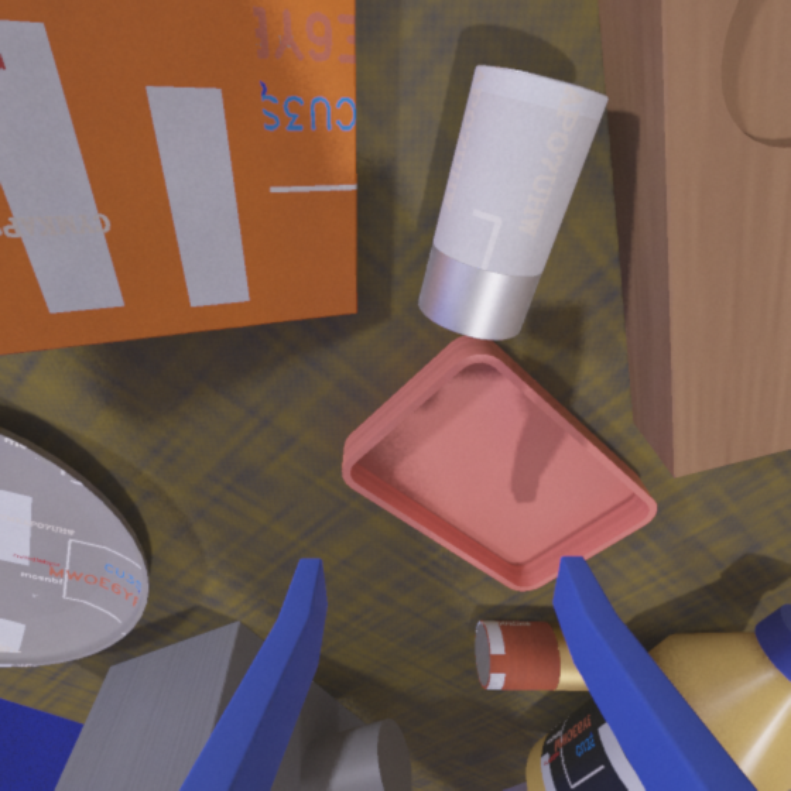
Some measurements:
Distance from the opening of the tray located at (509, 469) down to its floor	1.0 centimeters
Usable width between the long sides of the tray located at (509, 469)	5.7 centimeters
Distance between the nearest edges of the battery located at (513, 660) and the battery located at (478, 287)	14.1 centimeters
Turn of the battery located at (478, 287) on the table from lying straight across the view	78°
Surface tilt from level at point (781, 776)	28°
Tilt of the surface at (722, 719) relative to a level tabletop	62°
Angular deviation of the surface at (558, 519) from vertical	90°
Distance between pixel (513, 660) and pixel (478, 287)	16.2 centimeters
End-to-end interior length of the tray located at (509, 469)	9.0 centimeters
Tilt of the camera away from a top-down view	33°
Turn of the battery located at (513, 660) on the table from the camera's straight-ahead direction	82°
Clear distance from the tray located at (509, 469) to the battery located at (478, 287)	0.9 centimeters
